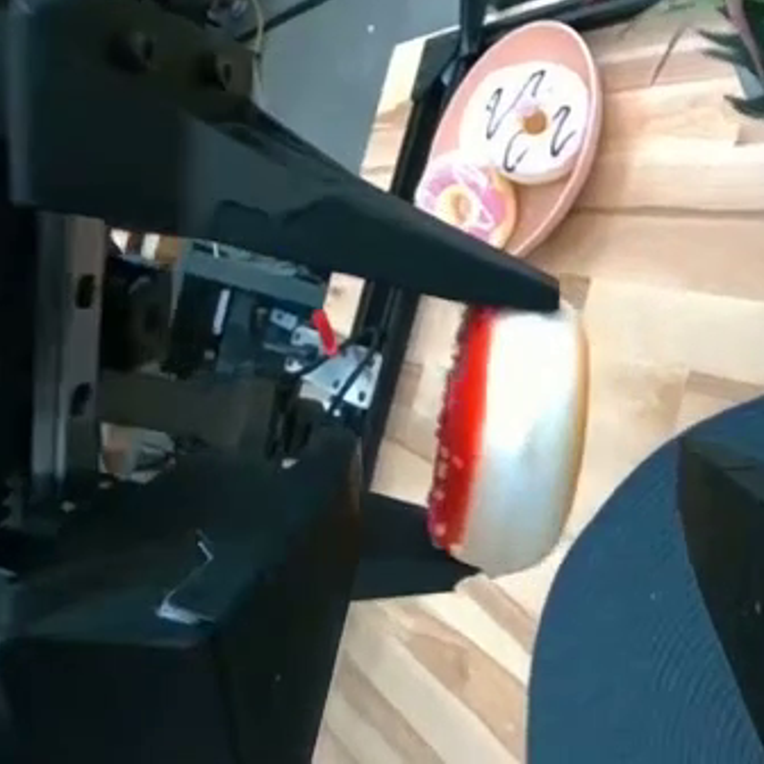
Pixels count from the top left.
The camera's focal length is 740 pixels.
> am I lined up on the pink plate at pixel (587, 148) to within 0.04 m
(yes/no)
No.
